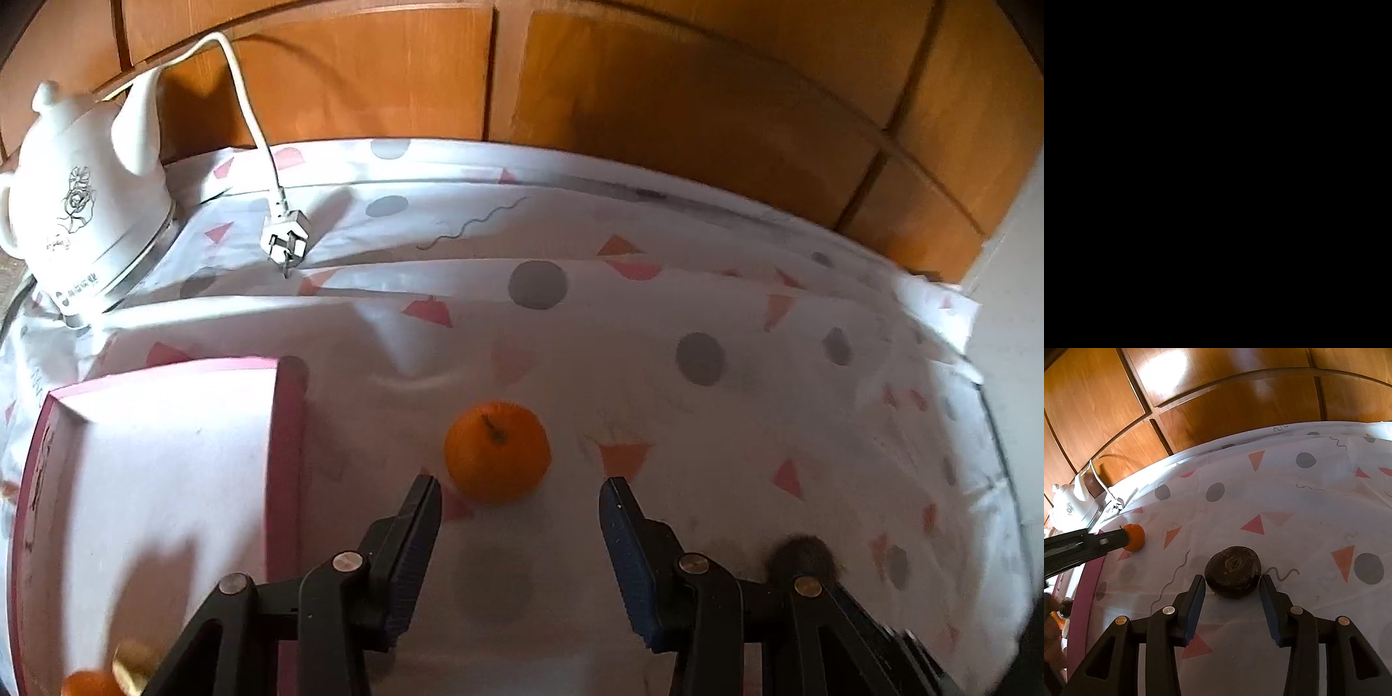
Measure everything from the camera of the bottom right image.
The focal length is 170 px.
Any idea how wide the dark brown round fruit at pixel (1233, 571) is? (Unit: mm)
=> 43 mm
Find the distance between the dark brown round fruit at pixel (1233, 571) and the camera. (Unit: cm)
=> 11.8 cm
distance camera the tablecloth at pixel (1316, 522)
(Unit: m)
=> 0.149 m
